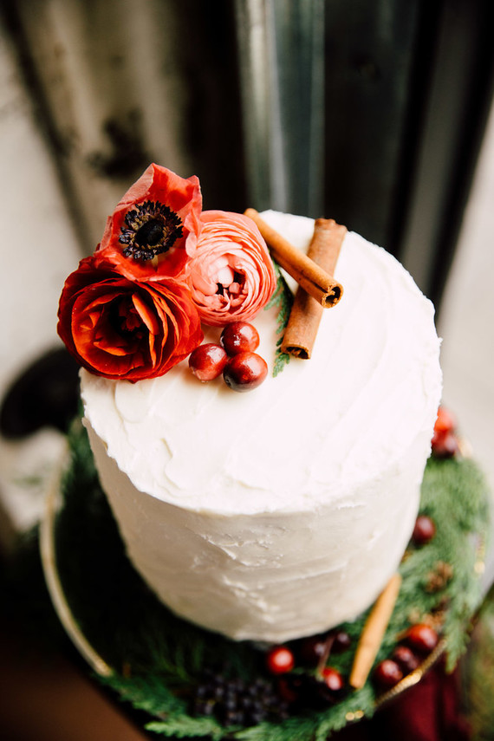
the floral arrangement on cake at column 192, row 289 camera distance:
14.0 in.
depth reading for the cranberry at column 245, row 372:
14.0 in.
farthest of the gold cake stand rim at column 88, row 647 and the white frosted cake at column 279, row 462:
The gold cake stand rim.
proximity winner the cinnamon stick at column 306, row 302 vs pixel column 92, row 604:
The cinnamon stick at column 306, row 302.
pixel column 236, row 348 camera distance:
14.3 in.
